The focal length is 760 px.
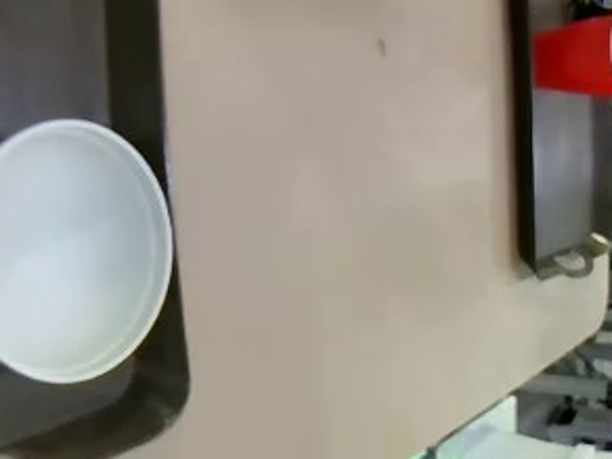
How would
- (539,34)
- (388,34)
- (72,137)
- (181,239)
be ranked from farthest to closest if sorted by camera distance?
(539,34)
(388,34)
(181,239)
(72,137)

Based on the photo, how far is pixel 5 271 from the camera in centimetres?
34.4

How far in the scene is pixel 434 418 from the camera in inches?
31.74

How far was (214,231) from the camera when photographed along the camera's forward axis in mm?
515

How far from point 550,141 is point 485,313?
24.0 centimetres

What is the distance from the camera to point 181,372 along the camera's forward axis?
42.9 cm

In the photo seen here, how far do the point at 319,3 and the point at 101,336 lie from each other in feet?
1.160

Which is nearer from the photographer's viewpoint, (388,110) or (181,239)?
(181,239)

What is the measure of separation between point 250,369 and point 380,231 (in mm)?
210

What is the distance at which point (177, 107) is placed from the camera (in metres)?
0.474

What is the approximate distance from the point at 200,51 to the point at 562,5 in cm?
64.3

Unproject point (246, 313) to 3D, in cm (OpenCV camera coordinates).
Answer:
(-4.4, 6.0, 55.1)

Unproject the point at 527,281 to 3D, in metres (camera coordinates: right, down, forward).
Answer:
(0.307, 0.069, 1.025)

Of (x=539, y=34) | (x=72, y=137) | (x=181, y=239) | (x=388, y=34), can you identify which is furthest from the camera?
(x=539, y=34)

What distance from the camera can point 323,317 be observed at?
634 mm

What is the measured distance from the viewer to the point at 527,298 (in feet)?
3.384

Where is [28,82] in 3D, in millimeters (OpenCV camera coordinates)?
(-139, -76, 362)

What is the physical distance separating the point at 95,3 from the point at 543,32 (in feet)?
2.179

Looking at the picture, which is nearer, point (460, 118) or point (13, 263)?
point (13, 263)

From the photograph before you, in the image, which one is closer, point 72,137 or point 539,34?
point 72,137

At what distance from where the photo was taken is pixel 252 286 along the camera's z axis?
0.555 m

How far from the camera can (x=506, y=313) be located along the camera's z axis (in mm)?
966

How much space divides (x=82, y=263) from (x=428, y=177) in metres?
0.457
